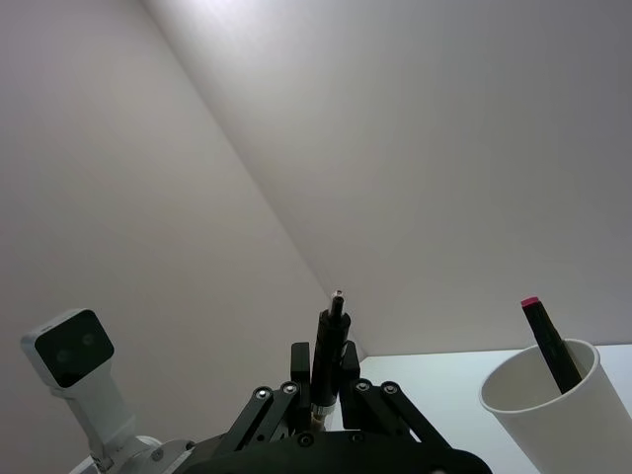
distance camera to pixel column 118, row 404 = 0.291 meters.
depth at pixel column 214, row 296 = 0.868 meters.
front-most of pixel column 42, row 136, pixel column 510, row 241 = Pixel column 510, row 241.
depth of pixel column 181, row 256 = 0.850 meters.
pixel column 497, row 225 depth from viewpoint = 0.518 meters.
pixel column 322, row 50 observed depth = 0.608 meters.
